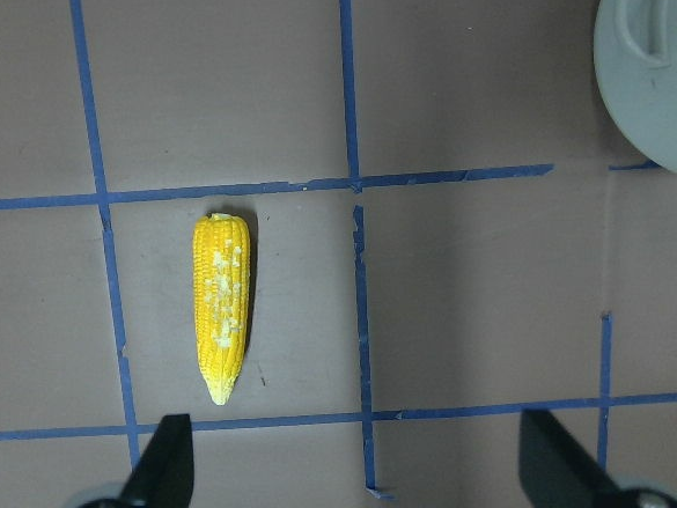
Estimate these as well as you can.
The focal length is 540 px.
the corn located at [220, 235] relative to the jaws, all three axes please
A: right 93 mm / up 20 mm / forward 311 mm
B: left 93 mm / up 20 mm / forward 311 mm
B
